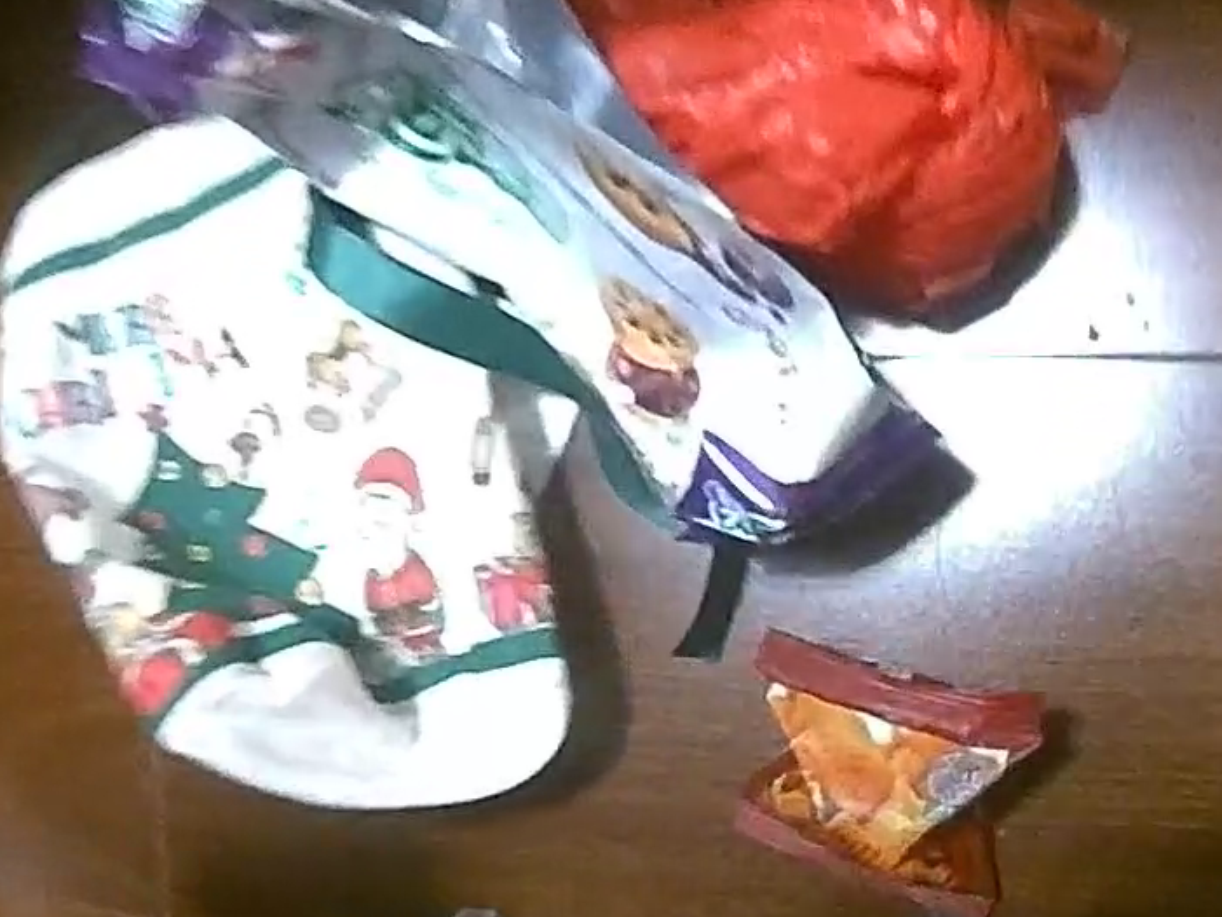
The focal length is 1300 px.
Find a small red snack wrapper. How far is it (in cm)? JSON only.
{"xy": [889, 755], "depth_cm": 25.5}
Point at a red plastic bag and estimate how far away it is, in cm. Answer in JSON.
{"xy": [870, 117], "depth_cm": 21.5}
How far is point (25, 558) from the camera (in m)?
0.36
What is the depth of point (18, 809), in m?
0.37
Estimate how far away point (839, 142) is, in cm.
21.6
